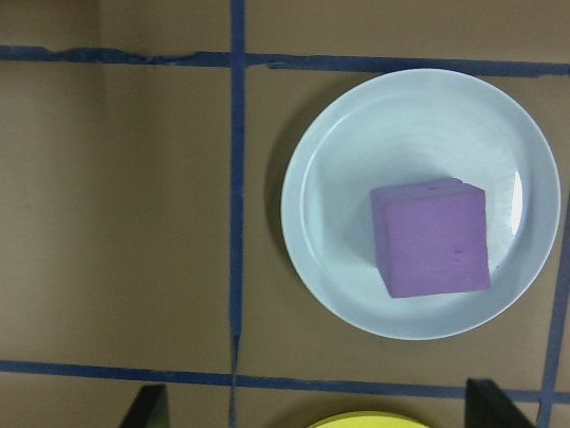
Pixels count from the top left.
For the log: distance between the pale blue plate seen at [360, 161] and the purple block seen at [429, 237]? Use inches. Tell me briefly. 3.3 inches or so.
The purple block seen at [429, 237] and the surface at [135, 110]: which is further from the camera? Tell me briefly. Probably the surface at [135, 110].
is the pale blue plate seen at [360, 161] closer than 8.1 inches to the camera
Answer yes or no. no
does the surface at [166, 305] sit further than 28 inches away from the lens
Answer yes or no. no
Between the surface at [166, 305] and the surface at [4, 279], how far is it? Use inches. Tell me briefly. Estimated: 5.7 inches.
